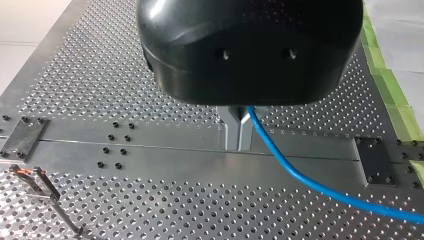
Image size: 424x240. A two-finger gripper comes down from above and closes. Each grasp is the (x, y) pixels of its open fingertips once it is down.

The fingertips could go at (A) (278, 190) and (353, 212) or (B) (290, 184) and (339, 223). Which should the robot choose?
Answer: B

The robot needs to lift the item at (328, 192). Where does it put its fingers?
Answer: [[308, 227], [320, 182]]

